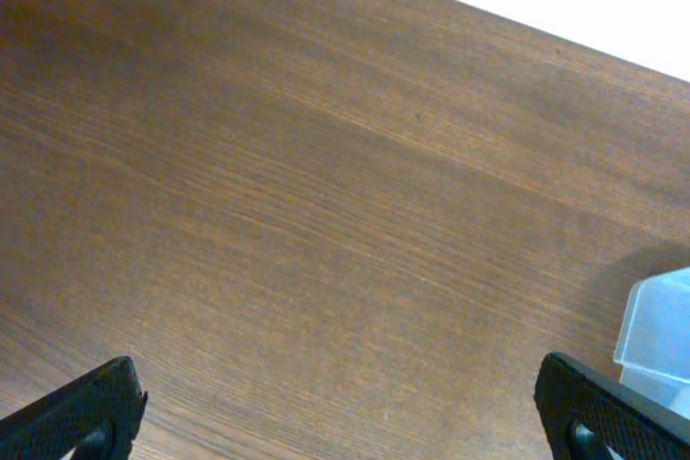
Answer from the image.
**Question:** From the tips of the fingers, how far is it to the container at (684, 339)?
(A) 178 millimetres (B) 95 millimetres (C) 333 millimetres
**Answer:** C

